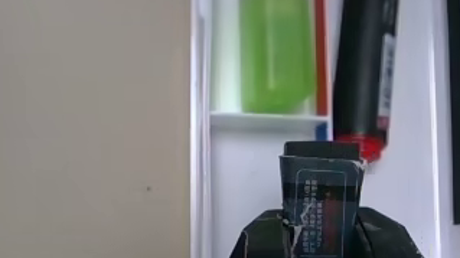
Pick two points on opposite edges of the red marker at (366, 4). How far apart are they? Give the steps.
Actual size ~ 1.7 cm
Edges: (343, 2), (396, 7)
Apparent size = sqrt((396 - 343)**2 + (7 - 2)**2) = 53 px
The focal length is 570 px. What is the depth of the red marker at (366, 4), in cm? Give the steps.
Distance = focal length * actual size / apparent size = 570 * 1.7 / 53 = 18.3 cm
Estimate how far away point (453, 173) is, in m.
0.190
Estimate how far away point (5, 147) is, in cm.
16.2
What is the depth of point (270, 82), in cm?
16.6
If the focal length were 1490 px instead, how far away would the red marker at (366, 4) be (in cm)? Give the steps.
Distance = focal length * actual size / apparent size = 1490 * 1.7 / 53 = 47.8 cm
